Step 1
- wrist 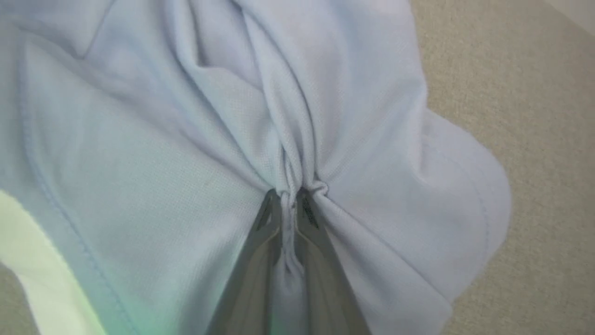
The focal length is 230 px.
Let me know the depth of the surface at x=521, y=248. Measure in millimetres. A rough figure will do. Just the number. 133
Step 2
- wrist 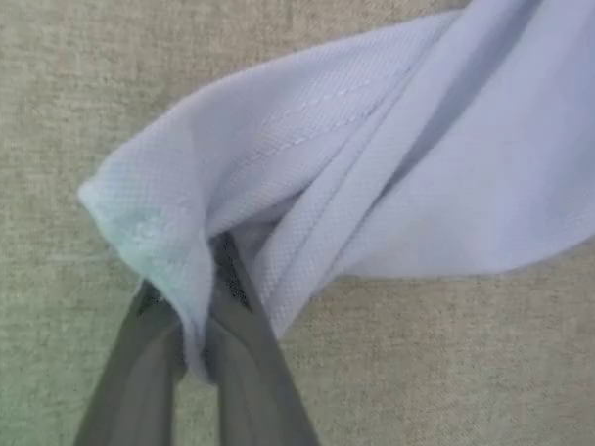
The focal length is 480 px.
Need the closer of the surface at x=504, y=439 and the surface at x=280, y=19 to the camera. surface at x=280, y=19
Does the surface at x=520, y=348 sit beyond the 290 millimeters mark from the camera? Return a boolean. False
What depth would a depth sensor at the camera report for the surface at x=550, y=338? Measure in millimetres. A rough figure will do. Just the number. 150
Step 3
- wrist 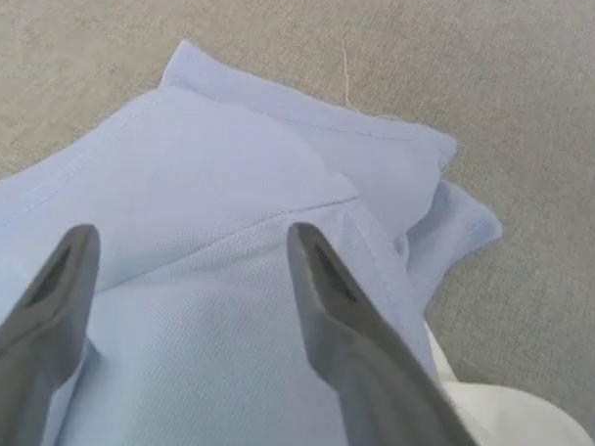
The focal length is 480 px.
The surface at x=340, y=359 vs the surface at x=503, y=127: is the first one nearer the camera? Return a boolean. True
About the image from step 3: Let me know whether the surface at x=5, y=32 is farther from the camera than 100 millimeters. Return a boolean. True
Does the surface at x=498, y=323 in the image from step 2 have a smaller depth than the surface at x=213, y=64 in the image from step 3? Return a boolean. True
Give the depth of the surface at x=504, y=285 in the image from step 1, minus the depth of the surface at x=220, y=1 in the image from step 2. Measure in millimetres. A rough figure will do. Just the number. 27
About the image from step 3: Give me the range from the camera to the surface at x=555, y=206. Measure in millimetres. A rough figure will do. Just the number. 268
